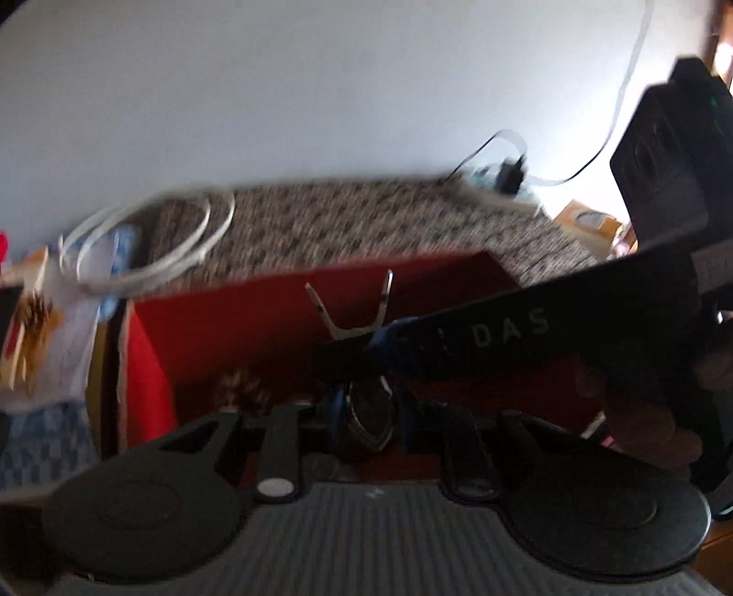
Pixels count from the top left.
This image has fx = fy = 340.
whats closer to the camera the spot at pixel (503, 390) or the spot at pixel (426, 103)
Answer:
The spot at pixel (503, 390).
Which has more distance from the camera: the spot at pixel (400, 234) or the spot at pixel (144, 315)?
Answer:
The spot at pixel (400, 234).
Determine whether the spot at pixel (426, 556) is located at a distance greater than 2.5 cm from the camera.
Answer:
Yes.
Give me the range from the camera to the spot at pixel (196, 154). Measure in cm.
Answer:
46.8 cm.
